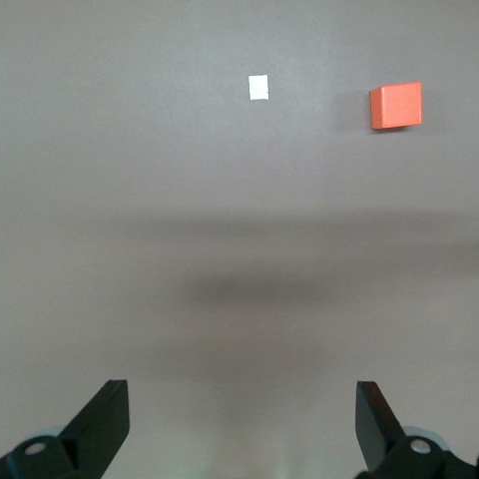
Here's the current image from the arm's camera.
* **the orange cube distance along gripper axis (cm):** 32.2
* **claw alignment to the orange cube (cm):** 16.6 right / 20.4 up
